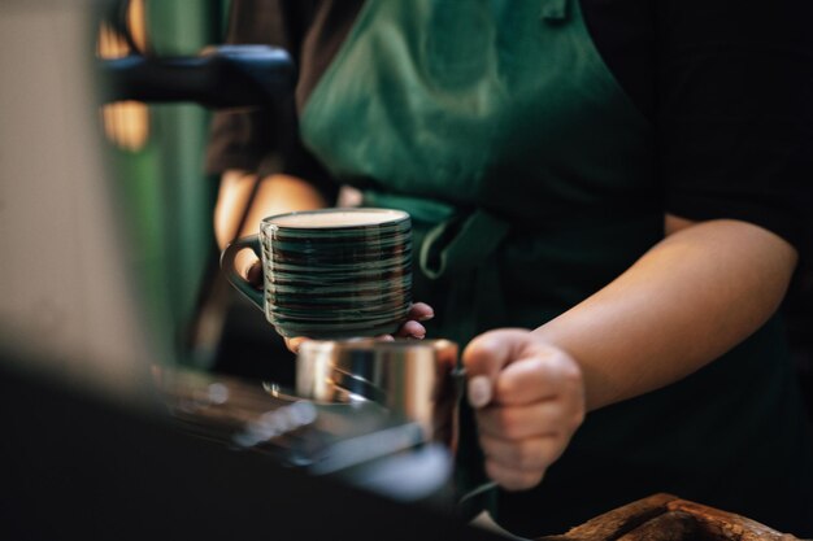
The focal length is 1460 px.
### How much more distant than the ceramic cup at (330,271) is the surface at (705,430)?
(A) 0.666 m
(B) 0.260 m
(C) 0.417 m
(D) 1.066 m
B

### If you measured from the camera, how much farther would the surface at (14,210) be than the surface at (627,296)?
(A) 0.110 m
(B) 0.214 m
B

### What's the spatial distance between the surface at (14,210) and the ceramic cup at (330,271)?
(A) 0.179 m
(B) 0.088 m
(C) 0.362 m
C

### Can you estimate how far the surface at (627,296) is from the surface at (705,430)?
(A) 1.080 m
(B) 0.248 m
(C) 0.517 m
B

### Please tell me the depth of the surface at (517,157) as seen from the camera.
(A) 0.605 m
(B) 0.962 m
B

